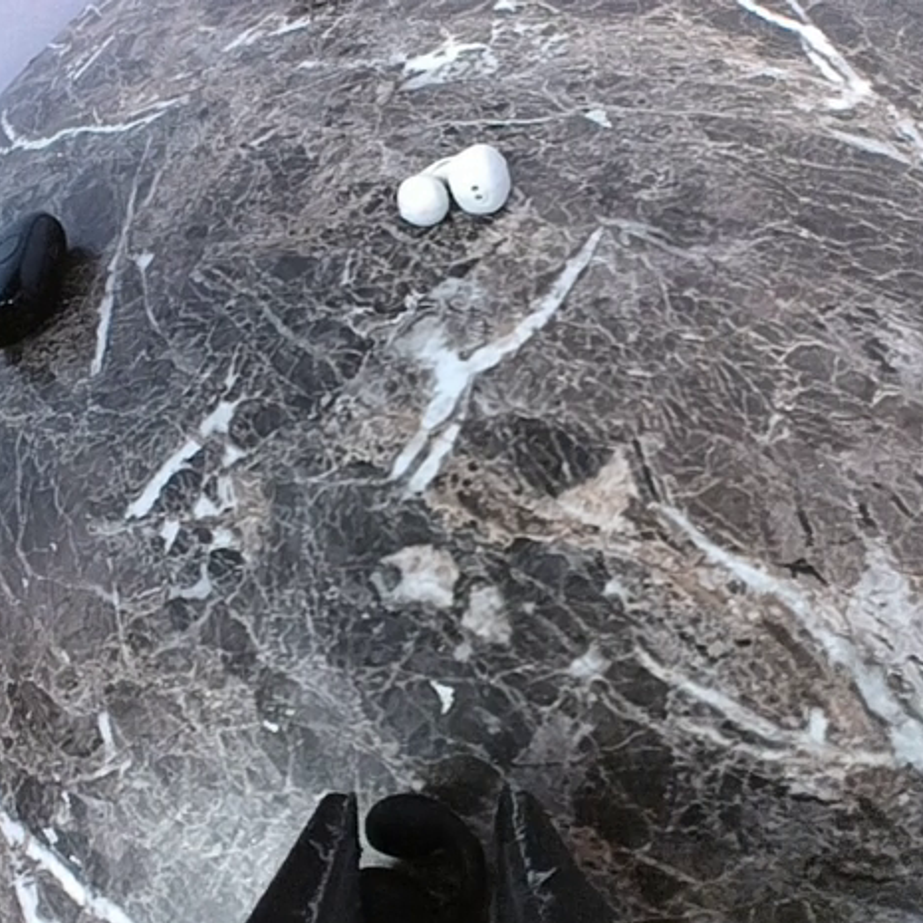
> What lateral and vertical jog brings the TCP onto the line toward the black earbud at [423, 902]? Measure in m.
Left by 0.000 m, down by 0.014 m.
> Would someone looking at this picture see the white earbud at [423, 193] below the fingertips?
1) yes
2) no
2)
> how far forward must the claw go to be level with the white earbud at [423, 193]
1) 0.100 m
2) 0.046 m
1)
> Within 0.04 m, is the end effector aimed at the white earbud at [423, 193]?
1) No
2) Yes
1)
